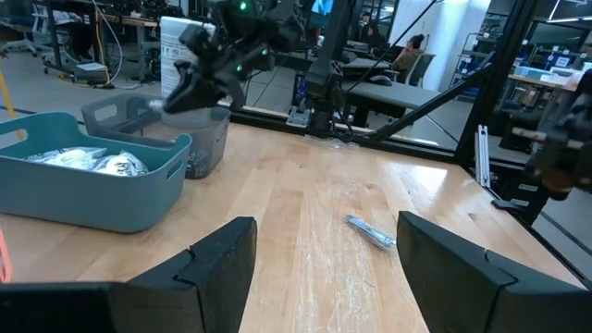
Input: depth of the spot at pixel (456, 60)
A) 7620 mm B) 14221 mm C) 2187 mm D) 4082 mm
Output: D) 4082 mm
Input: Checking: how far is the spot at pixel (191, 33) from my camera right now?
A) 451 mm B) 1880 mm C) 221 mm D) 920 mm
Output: A) 451 mm
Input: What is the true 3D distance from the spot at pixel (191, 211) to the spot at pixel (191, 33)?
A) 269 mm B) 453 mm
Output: A) 269 mm
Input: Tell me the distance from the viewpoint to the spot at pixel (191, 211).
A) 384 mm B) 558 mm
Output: A) 384 mm
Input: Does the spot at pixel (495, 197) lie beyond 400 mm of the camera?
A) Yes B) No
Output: A) Yes
